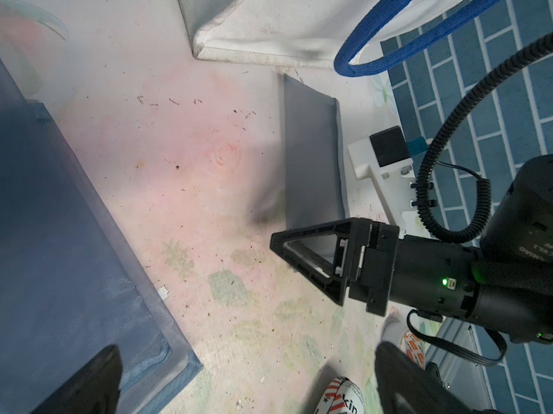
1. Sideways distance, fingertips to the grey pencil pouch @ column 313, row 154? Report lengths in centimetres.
right 8.9 cm
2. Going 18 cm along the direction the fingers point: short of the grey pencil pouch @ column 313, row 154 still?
yes
